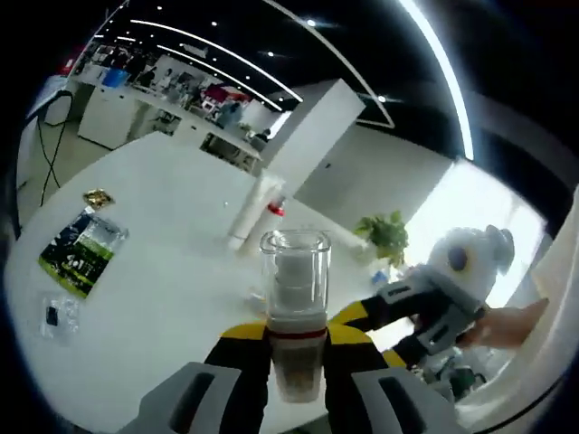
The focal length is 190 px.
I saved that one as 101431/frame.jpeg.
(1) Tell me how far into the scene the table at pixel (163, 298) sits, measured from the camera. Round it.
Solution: about 20 cm
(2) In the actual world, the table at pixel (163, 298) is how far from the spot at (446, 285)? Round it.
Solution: about 33 cm
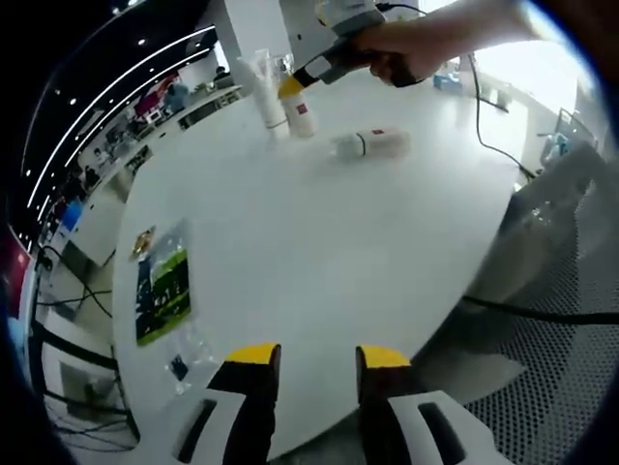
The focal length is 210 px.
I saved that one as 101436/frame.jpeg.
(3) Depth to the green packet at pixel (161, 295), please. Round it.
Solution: about 19 cm
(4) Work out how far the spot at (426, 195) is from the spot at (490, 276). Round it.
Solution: about 11 cm
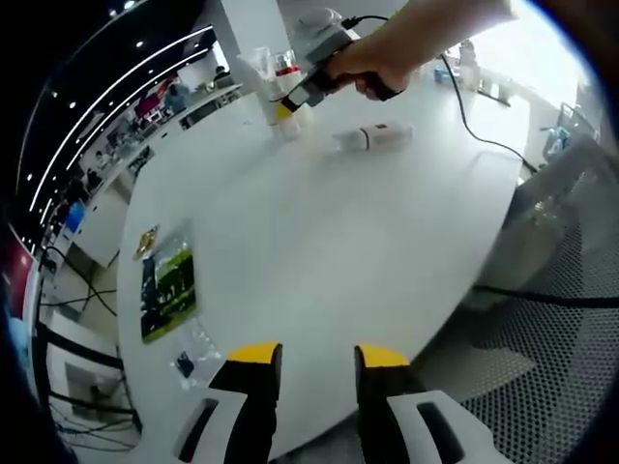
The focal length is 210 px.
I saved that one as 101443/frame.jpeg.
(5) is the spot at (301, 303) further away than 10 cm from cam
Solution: yes
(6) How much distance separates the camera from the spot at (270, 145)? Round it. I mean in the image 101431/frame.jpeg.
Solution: about 271 cm
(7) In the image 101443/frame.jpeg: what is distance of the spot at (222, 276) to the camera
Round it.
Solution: about 19 cm
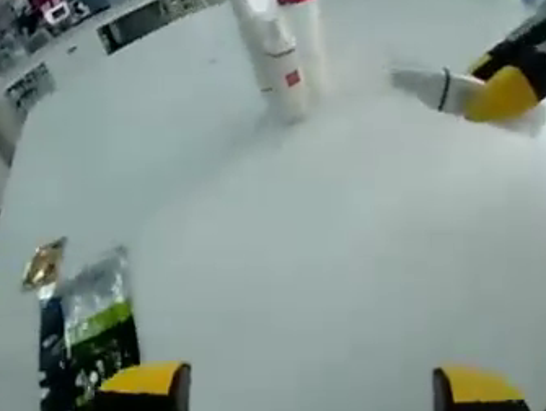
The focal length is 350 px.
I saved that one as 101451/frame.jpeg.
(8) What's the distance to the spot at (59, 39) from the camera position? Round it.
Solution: about 224 cm
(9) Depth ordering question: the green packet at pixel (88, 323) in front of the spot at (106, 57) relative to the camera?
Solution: yes
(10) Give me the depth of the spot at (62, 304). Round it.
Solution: about 27 cm
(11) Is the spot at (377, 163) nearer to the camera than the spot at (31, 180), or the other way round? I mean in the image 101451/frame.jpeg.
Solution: the spot at (377, 163)
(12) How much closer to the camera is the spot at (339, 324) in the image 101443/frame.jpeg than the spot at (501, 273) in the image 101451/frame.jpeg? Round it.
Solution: 4 cm
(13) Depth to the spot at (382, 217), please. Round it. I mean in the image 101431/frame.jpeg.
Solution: about 114 cm
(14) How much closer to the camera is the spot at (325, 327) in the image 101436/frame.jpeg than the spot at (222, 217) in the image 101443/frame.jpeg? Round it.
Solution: 9 cm
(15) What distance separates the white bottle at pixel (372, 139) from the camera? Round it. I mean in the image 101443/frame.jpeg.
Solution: about 24 cm
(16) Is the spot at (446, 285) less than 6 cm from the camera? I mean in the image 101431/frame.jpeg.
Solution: no
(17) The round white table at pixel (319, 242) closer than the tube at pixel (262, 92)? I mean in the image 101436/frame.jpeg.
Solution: yes
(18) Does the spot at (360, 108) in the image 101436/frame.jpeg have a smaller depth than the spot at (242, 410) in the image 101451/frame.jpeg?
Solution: no
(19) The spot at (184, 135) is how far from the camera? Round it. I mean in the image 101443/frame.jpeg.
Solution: about 65 cm
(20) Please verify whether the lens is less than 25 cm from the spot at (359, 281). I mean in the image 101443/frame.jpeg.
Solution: yes
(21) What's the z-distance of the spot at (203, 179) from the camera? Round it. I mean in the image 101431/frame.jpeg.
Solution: about 61 cm
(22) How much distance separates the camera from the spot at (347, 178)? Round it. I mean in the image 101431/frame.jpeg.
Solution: about 317 cm
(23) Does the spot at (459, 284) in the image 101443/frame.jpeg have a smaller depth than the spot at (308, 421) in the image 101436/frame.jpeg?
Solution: no
